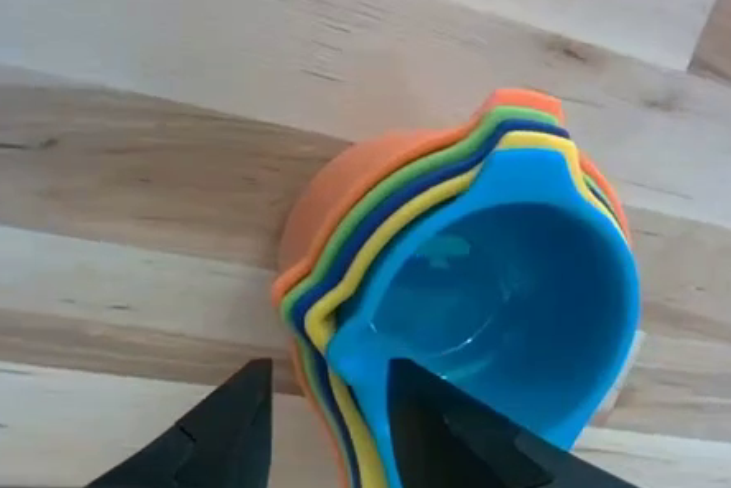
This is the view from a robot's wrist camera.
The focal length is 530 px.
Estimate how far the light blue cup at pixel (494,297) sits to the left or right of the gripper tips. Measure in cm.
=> right 4.7 cm
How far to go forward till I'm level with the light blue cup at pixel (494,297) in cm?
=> approx. 4.2 cm
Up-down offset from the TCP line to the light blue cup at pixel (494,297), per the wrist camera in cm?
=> up 0.3 cm
